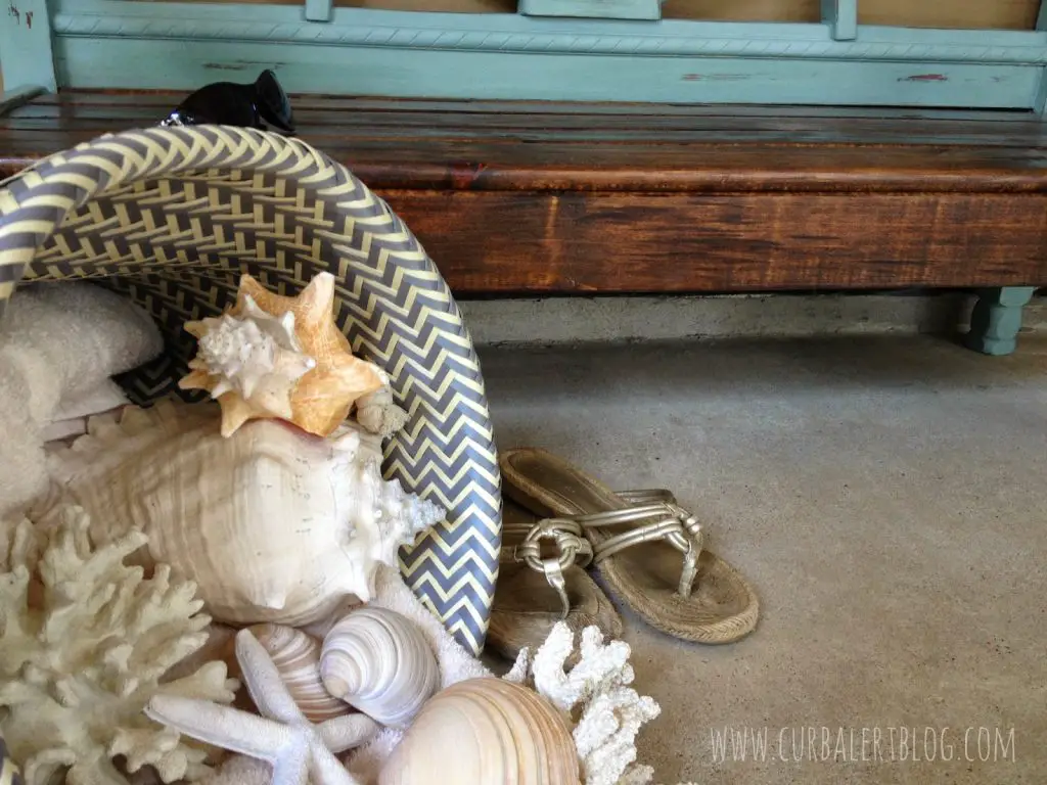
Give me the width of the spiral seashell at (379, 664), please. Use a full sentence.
The width across the spiral seashell at (379, 664) works out to 5.2 centimeters.
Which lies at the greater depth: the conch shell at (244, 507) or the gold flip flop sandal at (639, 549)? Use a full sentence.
Ranking the conch shell at (244, 507) and the gold flip flop sandal at (639, 549) by depth, the farther comes out as the gold flip flop sandal.
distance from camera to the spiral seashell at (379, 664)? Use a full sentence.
The spiral seashell at (379, 664) has a depth from the camera of 66.8 centimeters.
